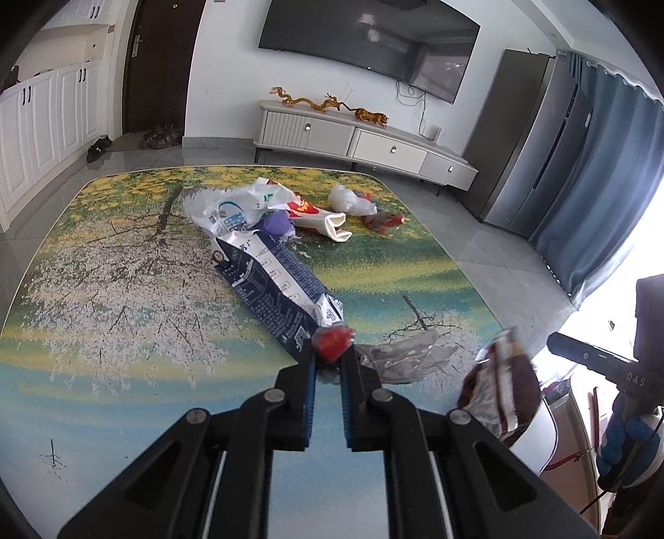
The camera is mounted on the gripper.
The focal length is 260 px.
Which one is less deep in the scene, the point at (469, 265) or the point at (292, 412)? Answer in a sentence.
It looks like the point at (292, 412) is nearer.
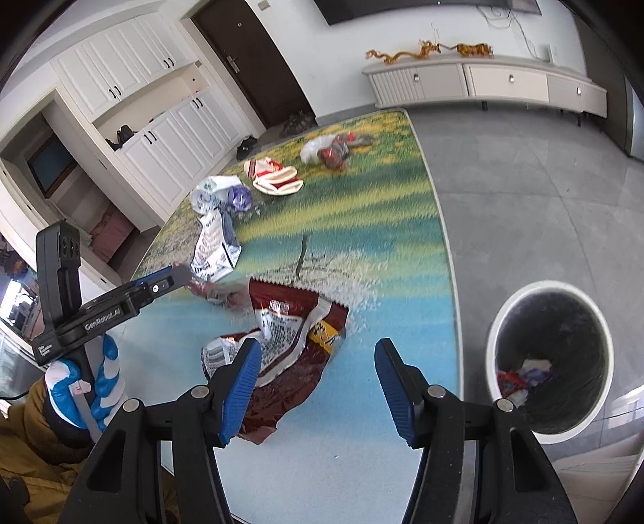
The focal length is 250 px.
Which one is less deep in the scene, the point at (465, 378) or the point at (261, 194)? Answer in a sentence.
It looks like the point at (261, 194) is nearer.
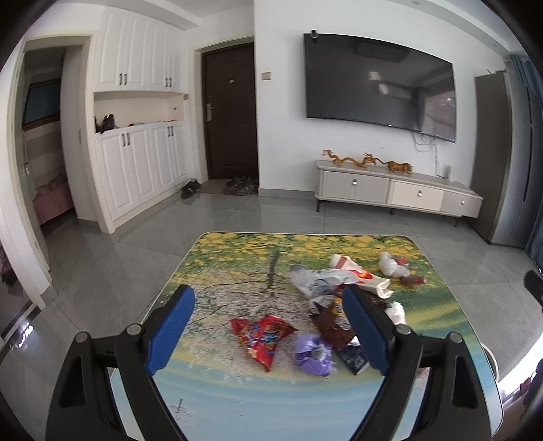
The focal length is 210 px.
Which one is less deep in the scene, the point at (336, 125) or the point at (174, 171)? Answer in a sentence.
It looks like the point at (336, 125) is nearer.
